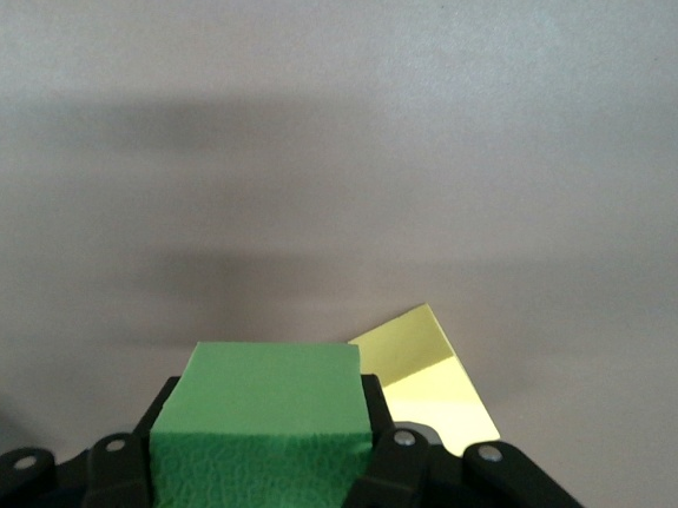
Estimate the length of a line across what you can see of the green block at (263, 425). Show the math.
Real size ≈ 5.7 cm
Edges: (153, 425), (369, 425)
Size in the image = 369 − 153 = 216 px
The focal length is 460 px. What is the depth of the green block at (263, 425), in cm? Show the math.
Distance = focal length × real size / size in the image = 460 × 5.7 / 216 = 12.1 cm
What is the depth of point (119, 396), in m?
0.33
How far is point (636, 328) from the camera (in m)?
0.29
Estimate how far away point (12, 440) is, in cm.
34.8
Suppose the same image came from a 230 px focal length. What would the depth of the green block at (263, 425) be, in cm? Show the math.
Distance = focal length × real size / size in the image = 230 × 5.7 / 216 = 6.1 cm
